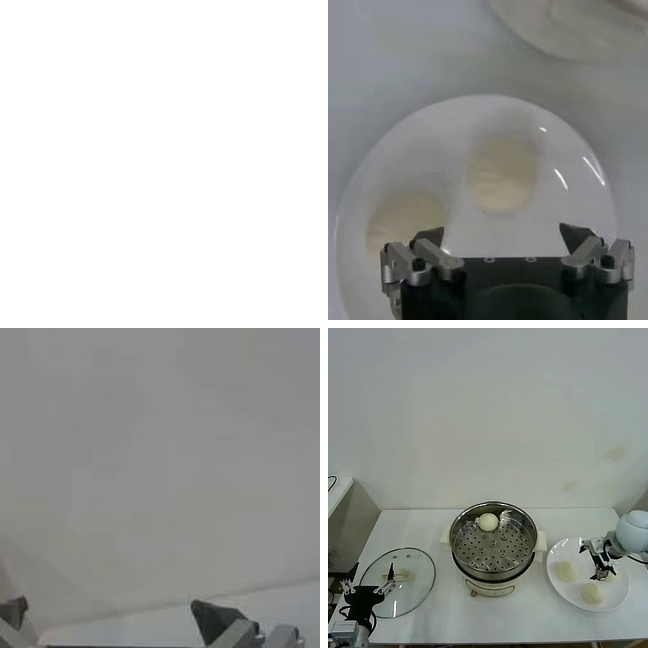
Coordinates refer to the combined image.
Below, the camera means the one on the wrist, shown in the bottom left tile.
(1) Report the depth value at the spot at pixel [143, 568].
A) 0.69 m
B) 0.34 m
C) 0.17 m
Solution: A) 0.69 m
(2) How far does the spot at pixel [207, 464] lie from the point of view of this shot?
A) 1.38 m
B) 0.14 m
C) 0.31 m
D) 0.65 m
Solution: D) 0.65 m
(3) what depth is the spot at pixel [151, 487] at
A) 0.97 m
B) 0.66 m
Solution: B) 0.66 m
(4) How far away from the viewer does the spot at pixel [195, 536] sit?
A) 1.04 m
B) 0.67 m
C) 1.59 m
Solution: B) 0.67 m
